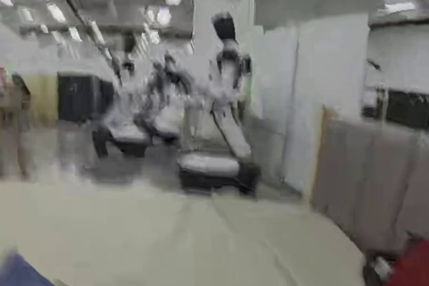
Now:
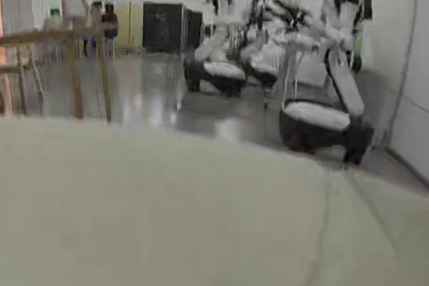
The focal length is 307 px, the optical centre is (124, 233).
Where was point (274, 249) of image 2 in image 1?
[132, 244]
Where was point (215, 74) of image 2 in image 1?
[120, 137]
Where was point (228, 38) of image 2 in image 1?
[133, 104]
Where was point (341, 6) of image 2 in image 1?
[222, 65]
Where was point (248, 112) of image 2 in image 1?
[153, 170]
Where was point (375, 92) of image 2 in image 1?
[266, 137]
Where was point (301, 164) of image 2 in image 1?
[168, 196]
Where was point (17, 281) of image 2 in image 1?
out of view
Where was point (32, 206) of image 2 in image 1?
out of view
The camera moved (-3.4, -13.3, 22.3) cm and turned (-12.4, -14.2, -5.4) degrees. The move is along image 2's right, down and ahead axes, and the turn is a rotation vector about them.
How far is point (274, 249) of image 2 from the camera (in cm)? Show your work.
Match in image 1: (132, 244)
Lens distortion: too large to triangulate
Depth by eye ≈ 41.8 cm
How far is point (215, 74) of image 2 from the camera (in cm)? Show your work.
Match in image 1: (120, 137)
Lens distortion: too large to triangulate
Depth by eye ≈ 301.7 cm
